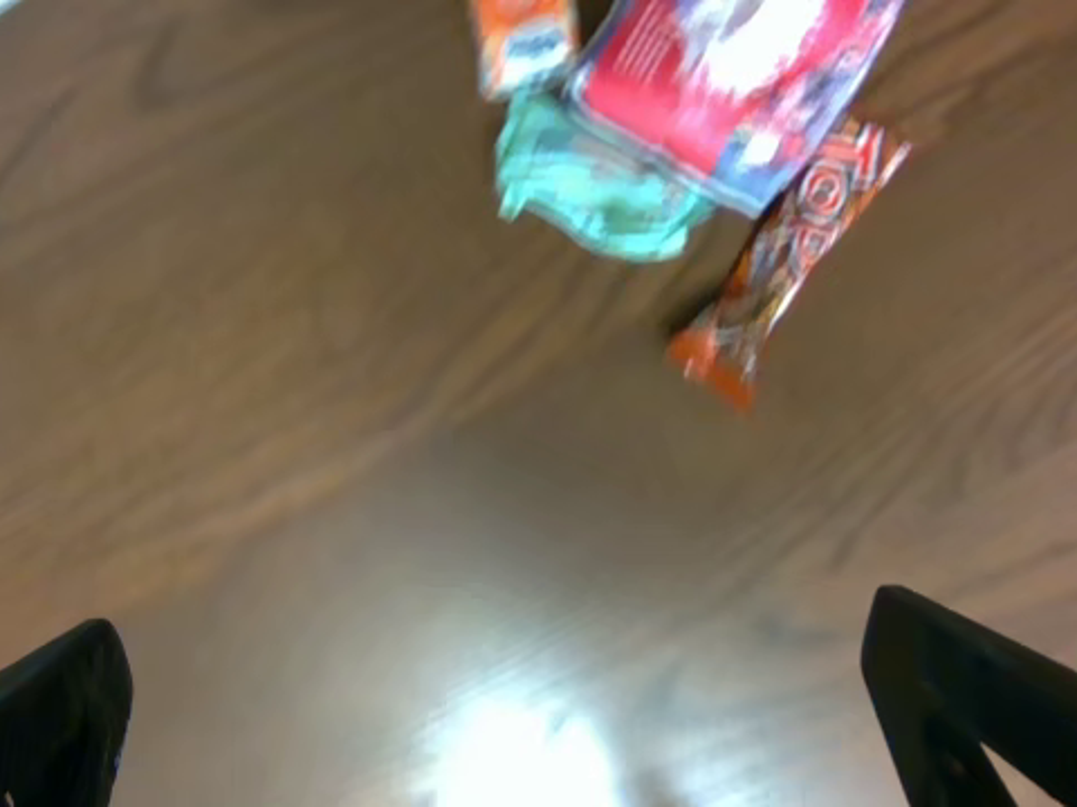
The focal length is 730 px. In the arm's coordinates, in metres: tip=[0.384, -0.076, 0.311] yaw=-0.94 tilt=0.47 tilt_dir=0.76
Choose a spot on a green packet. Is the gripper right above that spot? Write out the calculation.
Green packet: pixel (595, 189)
Going straight down, the gripper lands at: (516, 481)
Offset right in the picture: about 0.042 m
Offset up in the picture: about 0.156 m
Picture right, in the arm's axes = (cos(yaw), sin(yaw)) = (cos(-0.94), sin(-0.94)) = (0.590, -0.808)
Picture up, in the arm's axes = (-sin(yaw), cos(yaw)) = (0.808, 0.590)
Move = offset right * picture right + offset up * picture up = 0.042 * (0.590, -0.808) + 0.156 * (0.808, 0.590) = (0.151, 0.058) m
New position = tip + move = (0.384, -0.076) + (0.151, 0.058) = (0.535, -0.018) m
Length of the move = sqrt(0.151^2 + 0.058^2) = 0.162 m
Lined up (within 0.02 m)? 0.162 >= 0.02, so no
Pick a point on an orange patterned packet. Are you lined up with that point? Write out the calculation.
Orange patterned packet: pixel (858, 158)
Going straight down, the gripper lands at: (516, 481)
Offset right in the picture: about 0.182 m
Offset up in the picture: about 0.175 m
Picture right, in the arm's axes = (cos(yaw), sin(yaw)) = (cos(-0.94), sin(-0.94)) = (0.590, -0.808)
Picture up, in the arm's axes = (-sin(yaw), cos(yaw)) = (0.808, 0.590)
Move = offset right * picture right + offset up * picture up = 0.182 * (0.590, -0.808) + 0.175 * (0.808, 0.590) = (0.249, -0.044) m
New position = tip + move = (0.384, -0.076) + (0.249, -0.044) = (0.633, -0.120) m
Length of the move = sqrt(0.249^2 + (-0.044)^2) = 0.253 m
Lined up (within 0.02 m)? 0.253 >= 0.02, so no
